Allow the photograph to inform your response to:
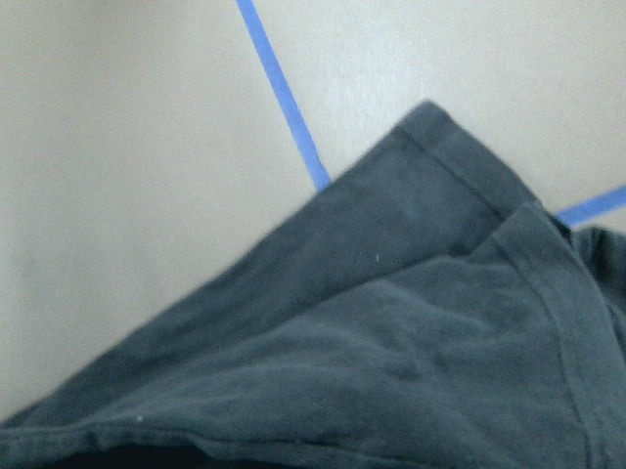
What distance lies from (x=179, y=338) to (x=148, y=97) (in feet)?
0.52

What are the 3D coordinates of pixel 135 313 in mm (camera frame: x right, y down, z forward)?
(-97, 43, 245)

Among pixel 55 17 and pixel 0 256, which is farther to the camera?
pixel 55 17

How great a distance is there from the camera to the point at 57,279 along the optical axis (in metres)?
0.26

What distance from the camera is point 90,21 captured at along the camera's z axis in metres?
0.32

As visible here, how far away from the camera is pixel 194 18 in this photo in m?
0.31

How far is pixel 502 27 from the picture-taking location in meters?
0.29

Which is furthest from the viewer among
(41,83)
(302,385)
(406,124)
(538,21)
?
(41,83)

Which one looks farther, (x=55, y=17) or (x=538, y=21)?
(x=55, y=17)

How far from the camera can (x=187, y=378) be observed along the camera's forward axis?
222 millimetres

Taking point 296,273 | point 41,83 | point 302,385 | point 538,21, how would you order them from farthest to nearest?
point 41,83
point 538,21
point 296,273
point 302,385

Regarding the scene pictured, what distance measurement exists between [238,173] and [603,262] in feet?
0.66

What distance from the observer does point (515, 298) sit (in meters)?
0.22

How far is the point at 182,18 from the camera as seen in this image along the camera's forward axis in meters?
0.31

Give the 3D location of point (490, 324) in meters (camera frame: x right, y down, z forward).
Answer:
(0.087, 0.045, 0.223)

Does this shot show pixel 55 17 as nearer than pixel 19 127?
No

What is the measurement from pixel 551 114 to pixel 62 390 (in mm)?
306

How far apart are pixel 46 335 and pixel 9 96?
0.17m

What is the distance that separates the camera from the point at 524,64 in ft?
0.90

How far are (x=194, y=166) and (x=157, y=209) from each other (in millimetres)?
33

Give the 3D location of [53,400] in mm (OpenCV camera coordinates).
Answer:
(-132, 84, 227)

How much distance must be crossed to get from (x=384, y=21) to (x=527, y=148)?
124mm

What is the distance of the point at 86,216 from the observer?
10.54 inches
